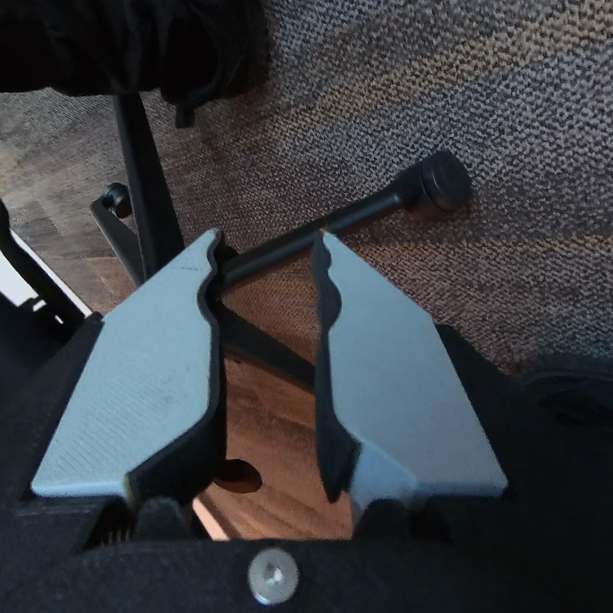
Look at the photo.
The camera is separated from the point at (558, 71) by 34.7 cm.
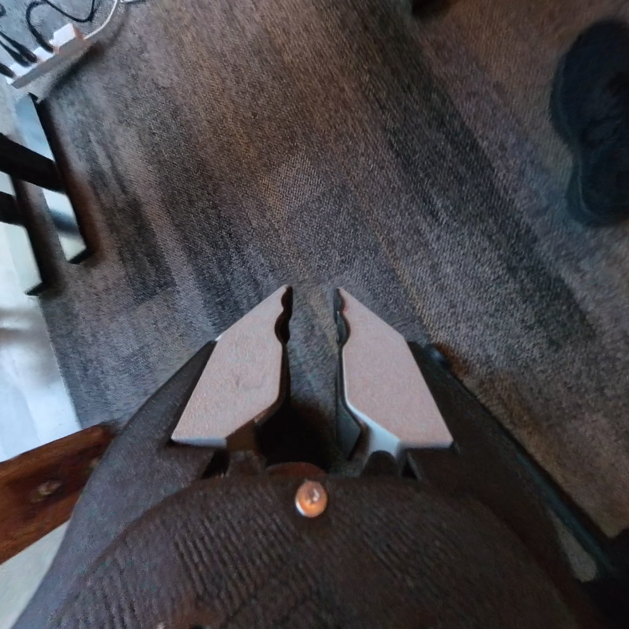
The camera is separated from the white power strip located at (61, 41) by 74.4 cm.
